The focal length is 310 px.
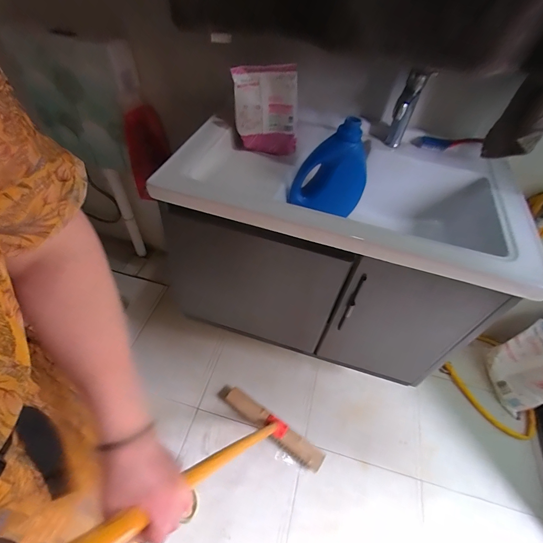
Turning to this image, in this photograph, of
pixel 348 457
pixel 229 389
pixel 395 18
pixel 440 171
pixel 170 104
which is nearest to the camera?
pixel 395 18

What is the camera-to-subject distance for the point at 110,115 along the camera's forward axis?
98.6 centimetres

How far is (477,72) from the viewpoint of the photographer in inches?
25.04

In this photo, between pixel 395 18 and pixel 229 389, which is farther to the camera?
pixel 229 389

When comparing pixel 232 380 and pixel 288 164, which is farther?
pixel 232 380

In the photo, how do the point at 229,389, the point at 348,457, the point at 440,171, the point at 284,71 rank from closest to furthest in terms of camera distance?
the point at 284,71 < the point at 440,171 < the point at 348,457 < the point at 229,389

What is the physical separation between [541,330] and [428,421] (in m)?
0.540

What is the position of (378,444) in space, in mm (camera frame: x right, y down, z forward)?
(370, 600, 1080)

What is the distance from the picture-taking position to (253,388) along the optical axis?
118.9 centimetres

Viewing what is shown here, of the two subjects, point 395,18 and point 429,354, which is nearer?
point 395,18

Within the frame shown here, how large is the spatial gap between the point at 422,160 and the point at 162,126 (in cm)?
79.2

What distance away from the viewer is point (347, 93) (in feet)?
2.899

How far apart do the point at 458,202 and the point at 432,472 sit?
2.885 feet

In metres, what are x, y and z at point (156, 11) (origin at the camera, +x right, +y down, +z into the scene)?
(-0.283, -0.638, 0.782)

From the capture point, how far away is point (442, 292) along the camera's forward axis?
2.194 ft

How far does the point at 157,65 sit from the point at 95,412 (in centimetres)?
92.8

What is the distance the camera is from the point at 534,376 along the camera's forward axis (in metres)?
1.144

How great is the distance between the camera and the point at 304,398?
116.4 cm

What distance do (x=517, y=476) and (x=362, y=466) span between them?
542mm

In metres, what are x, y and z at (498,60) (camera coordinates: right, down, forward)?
(0.430, -0.400, 0.614)

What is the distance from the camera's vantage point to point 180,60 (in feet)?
2.748

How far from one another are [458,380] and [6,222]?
4.881ft

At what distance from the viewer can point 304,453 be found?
1.001 m
